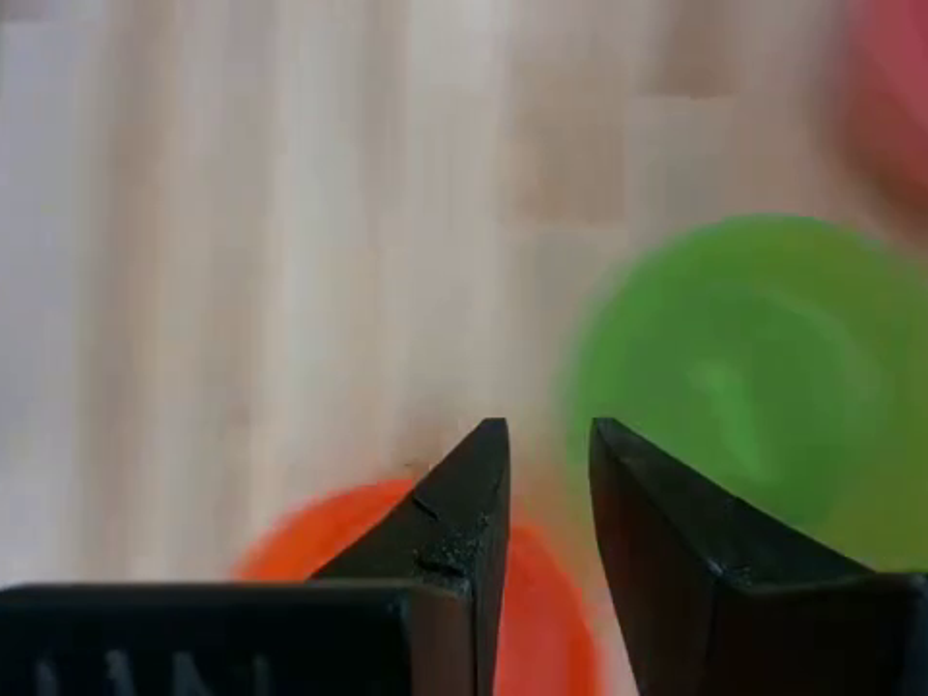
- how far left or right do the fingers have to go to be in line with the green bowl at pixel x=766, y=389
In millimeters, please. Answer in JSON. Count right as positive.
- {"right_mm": 82}
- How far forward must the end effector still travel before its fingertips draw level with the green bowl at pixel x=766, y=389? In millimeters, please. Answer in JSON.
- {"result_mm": 104}
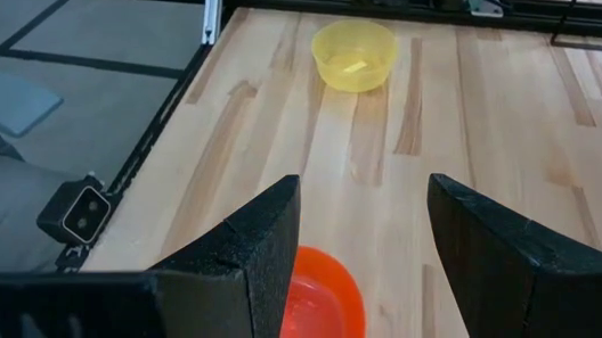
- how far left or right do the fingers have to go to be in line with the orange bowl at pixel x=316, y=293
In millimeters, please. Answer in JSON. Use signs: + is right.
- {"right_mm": -29}
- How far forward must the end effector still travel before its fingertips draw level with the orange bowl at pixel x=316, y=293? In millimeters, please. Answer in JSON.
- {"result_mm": 163}
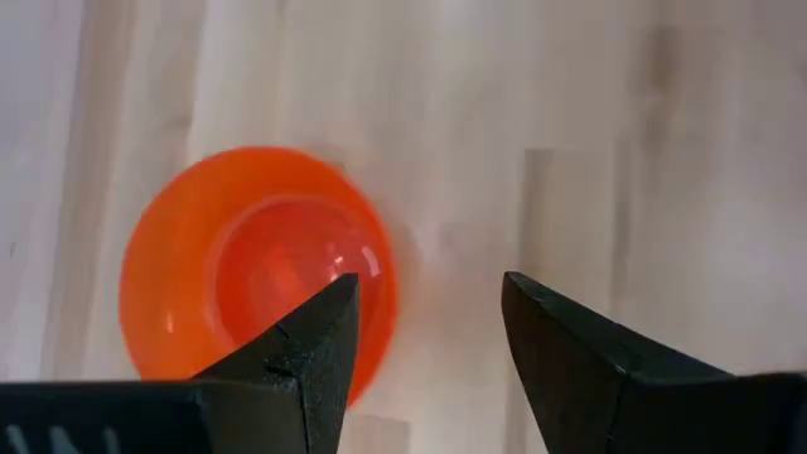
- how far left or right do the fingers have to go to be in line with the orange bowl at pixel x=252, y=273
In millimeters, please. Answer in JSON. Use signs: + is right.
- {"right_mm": -86}
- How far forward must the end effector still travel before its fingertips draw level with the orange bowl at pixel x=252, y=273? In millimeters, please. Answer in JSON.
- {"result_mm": 93}
